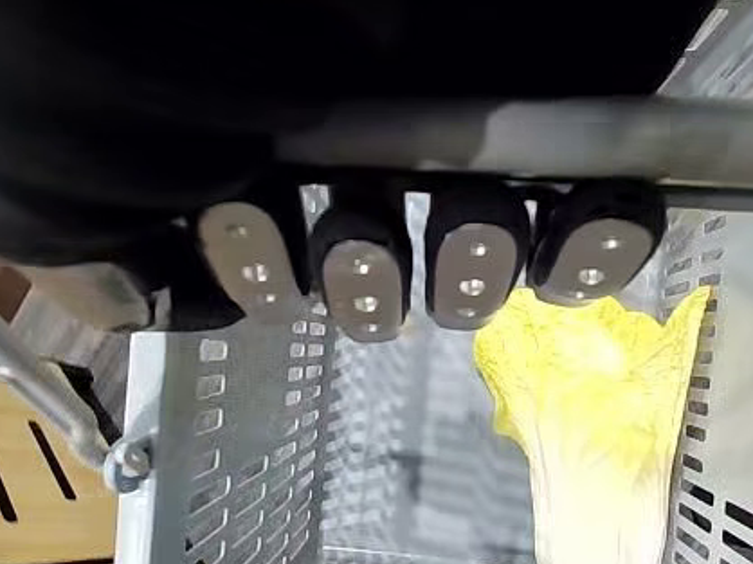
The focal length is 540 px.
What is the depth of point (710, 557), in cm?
23.8
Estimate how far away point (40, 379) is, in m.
0.12
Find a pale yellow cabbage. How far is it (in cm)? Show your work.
Pixel: (595, 445)
Opposite edges: (494, 417), (674, 450)
Apparent size = √((674 - 494)² + (450 - 417)²) = 183 px
Actual size ≈ 9.4 cm
Depth = focal length × actual size / apparent size = 540 × 9.4 / 183 = 27.7 cm
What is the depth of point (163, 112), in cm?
5.4
